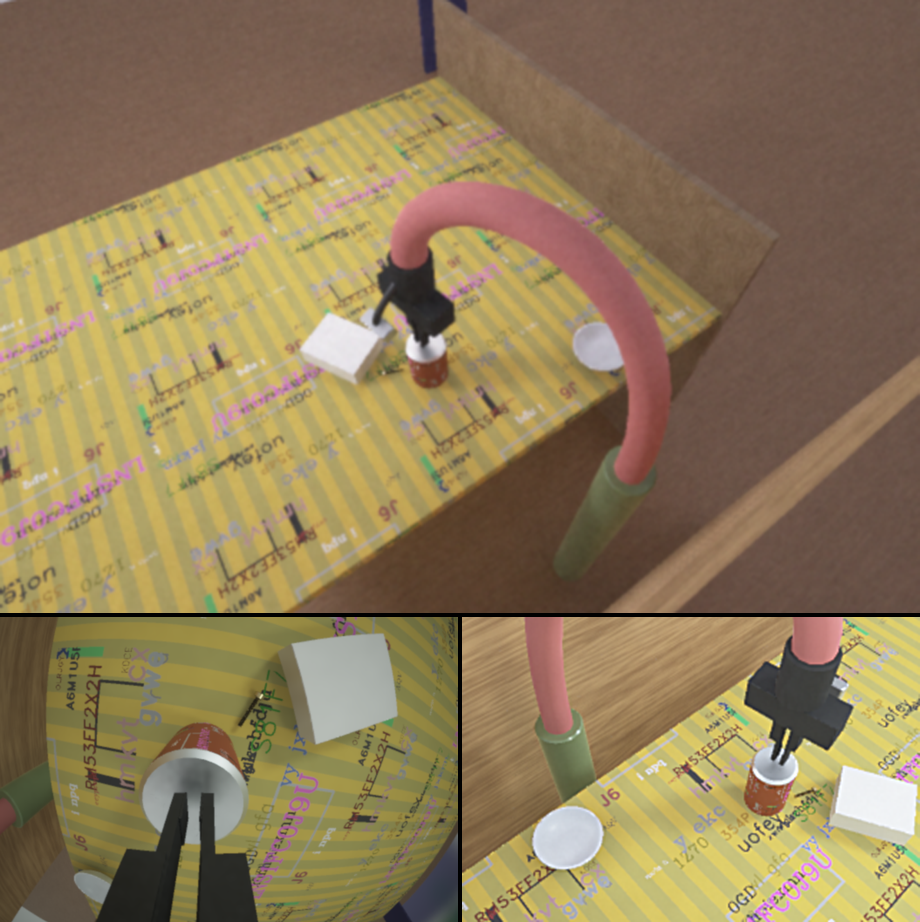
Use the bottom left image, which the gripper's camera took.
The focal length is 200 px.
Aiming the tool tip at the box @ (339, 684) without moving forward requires 0.134 m right and 0.079 m up.
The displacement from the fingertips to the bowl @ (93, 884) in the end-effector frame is 0.239 m left, 0.289 m down and 0.111 m forward.
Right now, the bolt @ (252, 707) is 0.131 m from the gripper tips.
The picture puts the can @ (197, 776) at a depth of 0.121 m.
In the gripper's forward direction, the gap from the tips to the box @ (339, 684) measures 0.075 m.
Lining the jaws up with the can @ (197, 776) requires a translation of 0.001 m right and 0.015 m up.
